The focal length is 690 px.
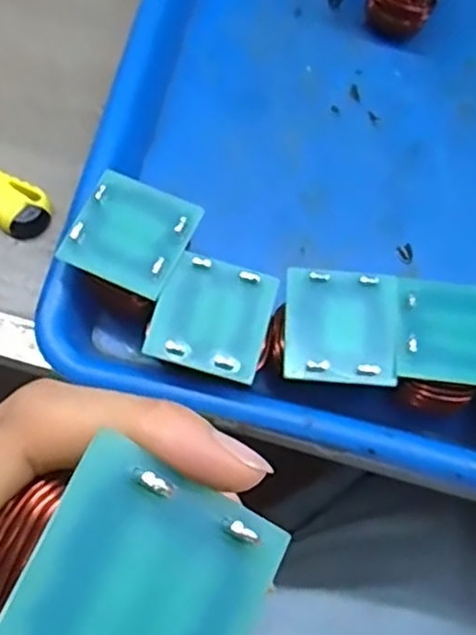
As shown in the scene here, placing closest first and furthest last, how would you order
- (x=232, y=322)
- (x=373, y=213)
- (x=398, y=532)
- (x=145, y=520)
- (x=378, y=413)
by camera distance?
1. (x=145, y=520)
2. (x=232, y=322)
3. (x=378, y=413)
4. (x=373, y=213)
5. (x=398, y=532)

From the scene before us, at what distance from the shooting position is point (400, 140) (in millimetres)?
370

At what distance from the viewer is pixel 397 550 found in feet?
1.47

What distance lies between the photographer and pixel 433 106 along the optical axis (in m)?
0.38

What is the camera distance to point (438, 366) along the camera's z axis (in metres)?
0.28

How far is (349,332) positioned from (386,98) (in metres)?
0.15

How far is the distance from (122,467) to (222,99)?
11.35 inches

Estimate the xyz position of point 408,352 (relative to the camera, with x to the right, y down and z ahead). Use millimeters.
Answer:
(66, 15, 277)

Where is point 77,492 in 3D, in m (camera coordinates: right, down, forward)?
(-0.026, 0.029, 0.109)

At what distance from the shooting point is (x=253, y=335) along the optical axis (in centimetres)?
27.9

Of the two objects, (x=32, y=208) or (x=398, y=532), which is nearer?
(x=32, y=208)

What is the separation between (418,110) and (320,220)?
0.268 ft

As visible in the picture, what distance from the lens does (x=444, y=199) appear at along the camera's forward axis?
1.175ft

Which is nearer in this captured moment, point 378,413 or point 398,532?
point 378,413

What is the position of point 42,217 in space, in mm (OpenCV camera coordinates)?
(-93, -47, 334)

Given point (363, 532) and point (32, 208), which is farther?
point (363, 532)

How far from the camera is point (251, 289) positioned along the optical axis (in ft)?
0.94

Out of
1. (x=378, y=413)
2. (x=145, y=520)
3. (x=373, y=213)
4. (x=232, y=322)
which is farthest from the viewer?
(x=373, y=213)

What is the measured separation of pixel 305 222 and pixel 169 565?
252mm

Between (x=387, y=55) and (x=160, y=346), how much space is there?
0.709 feet

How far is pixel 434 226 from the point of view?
35.1 cm

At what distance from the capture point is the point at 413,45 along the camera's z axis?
39.1 centimetres

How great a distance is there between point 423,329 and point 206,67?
7.19 inches
